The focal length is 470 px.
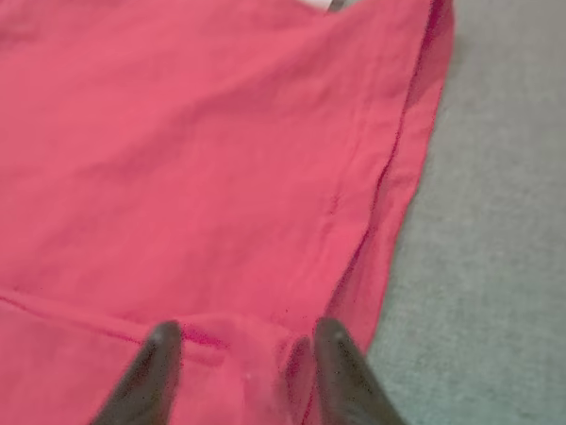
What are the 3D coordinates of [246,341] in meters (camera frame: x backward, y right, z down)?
(-0.122, -0.010, 0.035)

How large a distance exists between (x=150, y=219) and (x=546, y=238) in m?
0.13

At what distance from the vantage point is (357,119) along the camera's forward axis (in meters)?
0.18

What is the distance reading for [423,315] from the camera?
0.450 ft

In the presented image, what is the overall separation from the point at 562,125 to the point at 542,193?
0.108 feet

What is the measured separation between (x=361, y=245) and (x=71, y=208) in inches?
3.95

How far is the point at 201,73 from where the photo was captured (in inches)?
7.58

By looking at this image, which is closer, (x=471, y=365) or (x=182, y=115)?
(x=471, y=365)

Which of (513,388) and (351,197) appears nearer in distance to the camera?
(513,388)

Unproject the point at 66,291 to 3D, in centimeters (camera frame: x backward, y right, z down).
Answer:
(-14.5, -7.1, 2.5)

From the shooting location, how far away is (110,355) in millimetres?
128

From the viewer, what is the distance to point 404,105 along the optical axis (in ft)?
0.59

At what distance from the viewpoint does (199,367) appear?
0.410 feet

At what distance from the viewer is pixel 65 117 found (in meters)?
0.19

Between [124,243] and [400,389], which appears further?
[124,243]

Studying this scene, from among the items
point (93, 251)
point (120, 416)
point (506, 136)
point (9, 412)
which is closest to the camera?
point (120, 416)

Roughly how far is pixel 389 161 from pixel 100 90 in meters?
0.12

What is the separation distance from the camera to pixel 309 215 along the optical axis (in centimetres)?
15.7

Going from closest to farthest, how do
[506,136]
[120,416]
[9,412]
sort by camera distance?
[120,416]
[9,412]
[506,136]

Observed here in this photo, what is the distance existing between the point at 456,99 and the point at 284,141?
67mm

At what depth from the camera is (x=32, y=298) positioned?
0.461 feet

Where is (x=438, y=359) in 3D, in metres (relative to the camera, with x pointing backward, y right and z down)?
(-0.130, 0.044, 0.041)

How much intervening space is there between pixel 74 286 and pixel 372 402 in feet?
0.35
